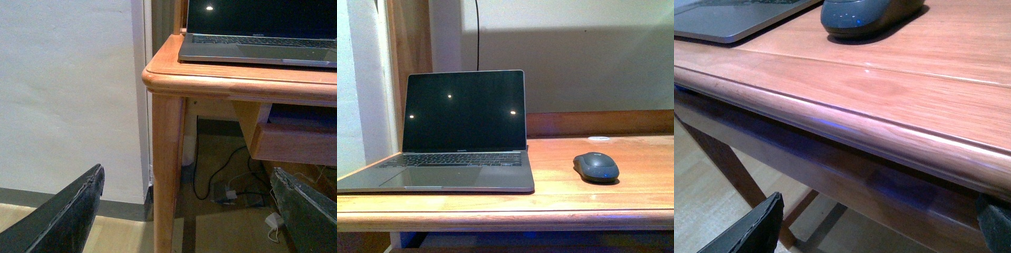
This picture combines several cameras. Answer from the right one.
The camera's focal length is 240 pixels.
depth at the mouse seen at (868, 14) - 17.0 cm
alignment offset from the tool axis to the mouse seen at (868, 14) - 0.1 cm to the left / 6.7 cm up
